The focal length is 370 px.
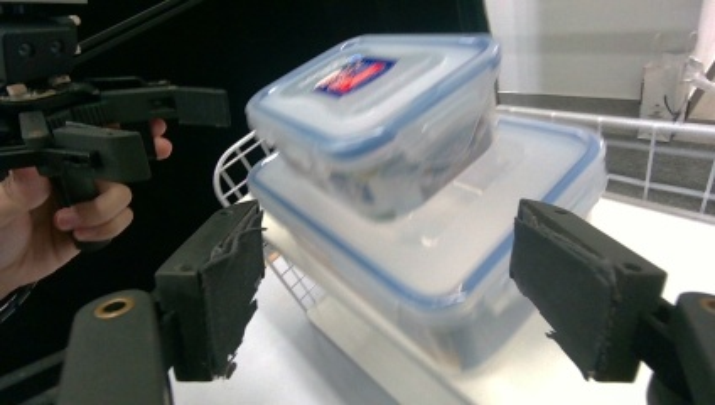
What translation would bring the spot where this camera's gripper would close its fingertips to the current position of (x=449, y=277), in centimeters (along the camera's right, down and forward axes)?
(2.6, 2.2, 2.7)

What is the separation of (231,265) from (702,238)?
0.50m

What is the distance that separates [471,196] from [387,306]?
6.2cm

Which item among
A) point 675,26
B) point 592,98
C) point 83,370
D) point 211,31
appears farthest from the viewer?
point 592,98

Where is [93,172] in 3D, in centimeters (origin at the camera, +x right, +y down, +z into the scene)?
(-12.5, -1.4, 17.2)

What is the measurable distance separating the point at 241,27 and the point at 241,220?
1.18 m

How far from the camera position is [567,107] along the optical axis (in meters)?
1.67

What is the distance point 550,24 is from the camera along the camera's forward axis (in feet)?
4.97

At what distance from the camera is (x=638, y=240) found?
1.342 ft

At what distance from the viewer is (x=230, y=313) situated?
77 millimetres

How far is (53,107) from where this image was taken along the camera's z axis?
21.3 cm

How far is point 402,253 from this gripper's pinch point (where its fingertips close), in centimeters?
4.7

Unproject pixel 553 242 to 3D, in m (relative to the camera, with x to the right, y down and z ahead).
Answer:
(0.044, 0.009, 0.081)

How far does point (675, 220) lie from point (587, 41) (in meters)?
1.35

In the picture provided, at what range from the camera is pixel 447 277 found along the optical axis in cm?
14.0

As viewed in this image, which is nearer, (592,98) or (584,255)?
(584,255)

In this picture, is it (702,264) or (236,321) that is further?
(702,264)

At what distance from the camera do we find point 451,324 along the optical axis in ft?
0.45

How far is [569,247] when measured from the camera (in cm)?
7.8

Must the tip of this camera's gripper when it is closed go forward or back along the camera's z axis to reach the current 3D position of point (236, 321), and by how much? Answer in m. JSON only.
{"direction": "back", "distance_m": 0.032}

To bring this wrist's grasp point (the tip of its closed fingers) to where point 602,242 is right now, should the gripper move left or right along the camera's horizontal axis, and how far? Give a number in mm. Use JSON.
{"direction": "right", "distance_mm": 42}

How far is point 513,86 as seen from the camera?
182.9cm

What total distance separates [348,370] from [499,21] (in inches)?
69.07

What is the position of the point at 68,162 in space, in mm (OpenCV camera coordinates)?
(-136, -19, 172)

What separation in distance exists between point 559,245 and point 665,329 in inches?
0.90

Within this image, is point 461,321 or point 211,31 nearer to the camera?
point 461,321

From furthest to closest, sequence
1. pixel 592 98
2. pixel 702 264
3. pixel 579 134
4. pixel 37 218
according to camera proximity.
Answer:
1. pixel 592 98
2. pixel 702 264
3. pixel 37 218
4. pixel 579 134
